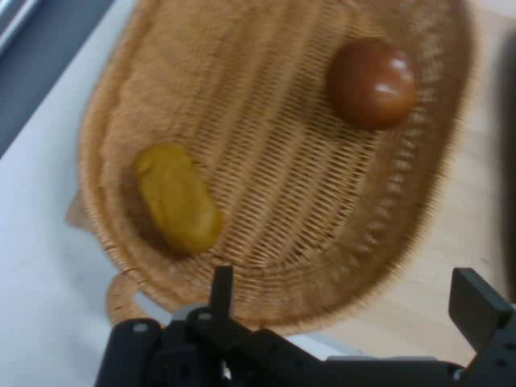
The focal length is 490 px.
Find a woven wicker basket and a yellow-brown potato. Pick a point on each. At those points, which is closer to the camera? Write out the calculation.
Woven wicker basket: at (325, 201), depth ≈ 41.4 cm
Yellow-brown potato: at (185, 213), depth ≈ 36.1 cm
Depths: 36.1 < 41.4
Closer: yellow-brown potato
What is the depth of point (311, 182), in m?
0.42
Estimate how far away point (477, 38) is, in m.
0.38
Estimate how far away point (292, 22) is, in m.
0.45
